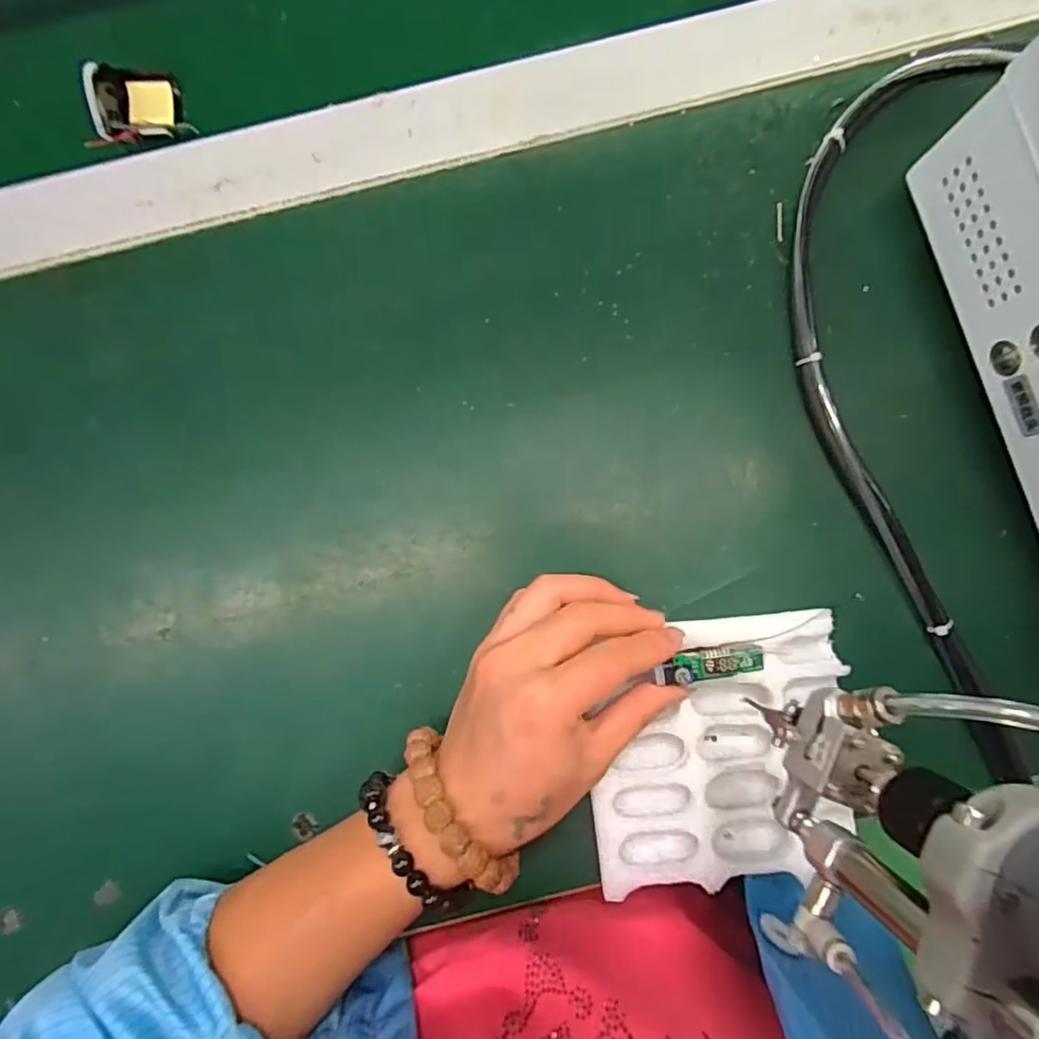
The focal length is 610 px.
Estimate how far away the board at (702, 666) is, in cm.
29.5
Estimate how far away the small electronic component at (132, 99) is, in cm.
34.3
